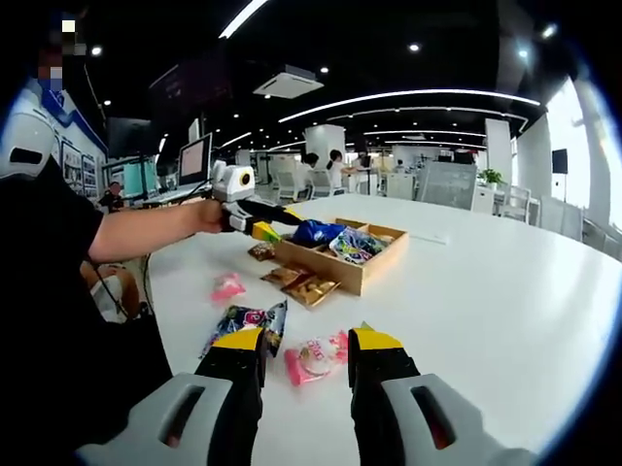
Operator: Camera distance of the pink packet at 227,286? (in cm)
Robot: 28.1 cm.
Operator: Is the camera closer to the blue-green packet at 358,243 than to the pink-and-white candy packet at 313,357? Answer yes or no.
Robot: No.
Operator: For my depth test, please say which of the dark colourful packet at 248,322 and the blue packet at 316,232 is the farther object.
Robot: The blue packet.
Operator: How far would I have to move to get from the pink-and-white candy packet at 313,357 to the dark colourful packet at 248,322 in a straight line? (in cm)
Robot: 9.3 cm.
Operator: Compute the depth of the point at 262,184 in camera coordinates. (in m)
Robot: 5.146 m.
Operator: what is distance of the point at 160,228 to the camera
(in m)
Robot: 0.310 m.
